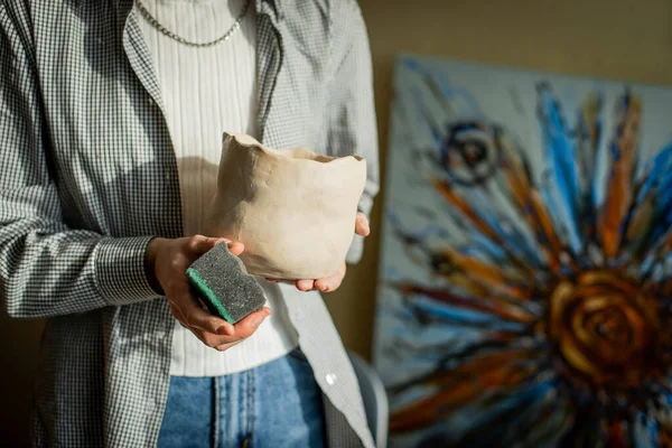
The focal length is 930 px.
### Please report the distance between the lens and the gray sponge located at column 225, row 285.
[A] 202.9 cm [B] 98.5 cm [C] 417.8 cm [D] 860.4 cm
[B] 98.5 cm

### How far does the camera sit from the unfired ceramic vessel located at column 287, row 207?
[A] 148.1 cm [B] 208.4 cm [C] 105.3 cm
[C] 105.3 cm

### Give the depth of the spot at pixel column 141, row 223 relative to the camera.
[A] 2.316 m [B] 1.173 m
[B] 1.173 m

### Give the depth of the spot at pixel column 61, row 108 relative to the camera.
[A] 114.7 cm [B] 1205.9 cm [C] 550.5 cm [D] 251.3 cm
[A] 114.7 cm

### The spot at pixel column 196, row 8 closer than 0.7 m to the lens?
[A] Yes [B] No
[B] No

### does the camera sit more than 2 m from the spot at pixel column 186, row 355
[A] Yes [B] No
[B] No

